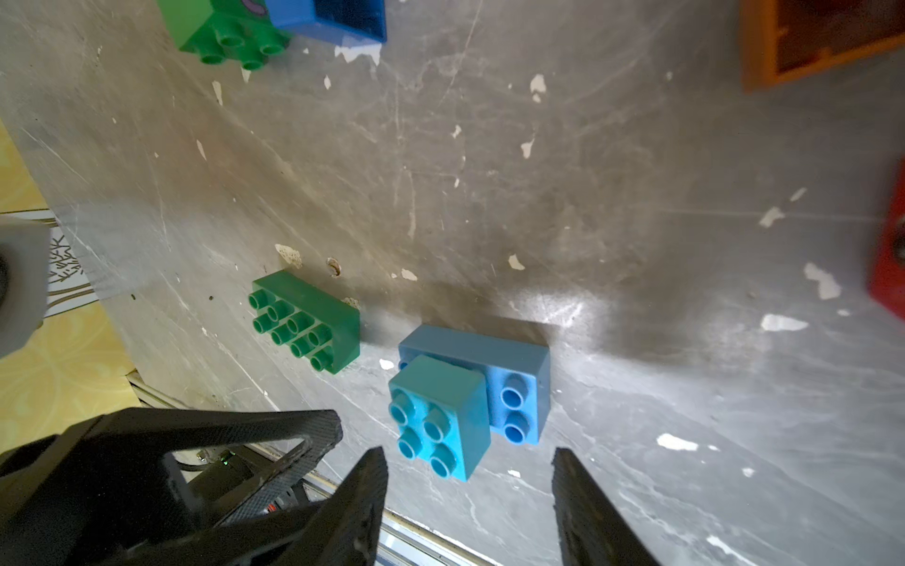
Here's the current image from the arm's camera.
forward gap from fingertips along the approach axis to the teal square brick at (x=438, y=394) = 2 centimeters
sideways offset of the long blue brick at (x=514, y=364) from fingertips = 2 centimeters to the right
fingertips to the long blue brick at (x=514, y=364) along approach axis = 3 centimeters
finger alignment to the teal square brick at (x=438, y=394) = 1 centimeter to the left, then 1 centimeter up
